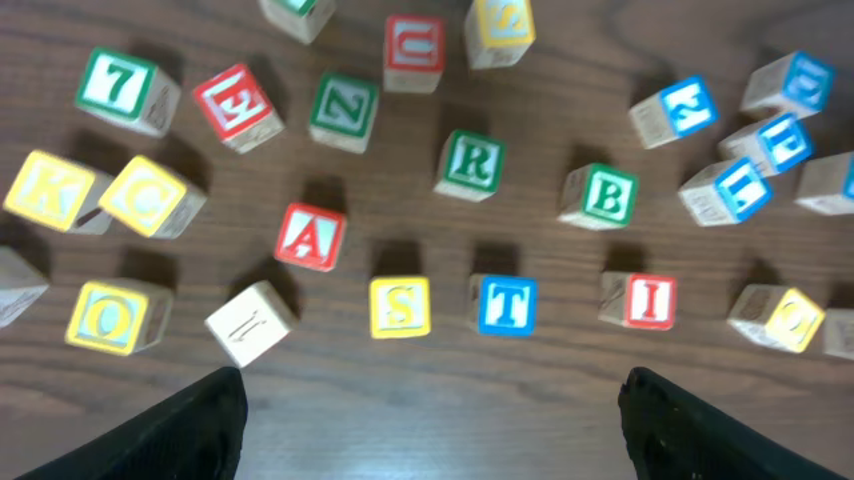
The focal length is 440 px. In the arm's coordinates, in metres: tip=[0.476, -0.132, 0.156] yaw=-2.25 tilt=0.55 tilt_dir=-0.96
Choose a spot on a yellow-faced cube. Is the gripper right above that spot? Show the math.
Yellow-faced cube: at (398, 292)
Spot straight below the gripper: (385, 324)
Offset right in the image: about 0.007 m
Offset up in the image: about 0.016 m
Image right, in the arm's axes = (cos(yaw), sin(yaw)) = (cos(-2.25), sin(-2.25)) = (-0.628, -0.778)
Image up, in the arm's axes = (-sin(yaw), cos(yaw)) = (0.778, -0.628)
Move = offset right * image right + offset up * image up = 0.007 * (-0.628, -0.778) + 0.016 * (0.778, -0.628) = (0.008, -0.015) m
New position = tip + move = (0.476, -0.132) + (0.008, -0.015) = (0.484, -0.147) m
Length of the move = sqrt(0.008^2 + (-0.015)^2) = 0.017 m
Lined up (within 0.02 m)? 0.017 < 0.02, so yes
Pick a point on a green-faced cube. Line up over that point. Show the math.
Green-faced cube: at (601, 188)
Spot straight below the gripper: (385, 324)
Offset right in the image: about 0.118 m
Offset up in the image: about 0.073 m
Image right, in the arm's axes = (cos(yaw), sin(yaw)) = (cos(-2.25), sin(-2.25)) = (-0.628, -0.778)
Image up, in the arm's axes = (-sin(yaw), cos(yaw)) = (0.778, -0.628)
Move = offset right * image right + offset up * image up = 0.118 * (-0.628, -0.778) + 0.073 * (0.778, -0.628) = (-0.017, -0.138) m
New position = tip + move = (0.476, -0.132) + (-0.017, -0.138) = (0.459, -0.270) m
Length of the move = sqrt((-0.017)^2 + (-0.138)^2) = 0.139 m
Lined up to begin with (within 0.02 m)? 0.139 >= 0.02, so no
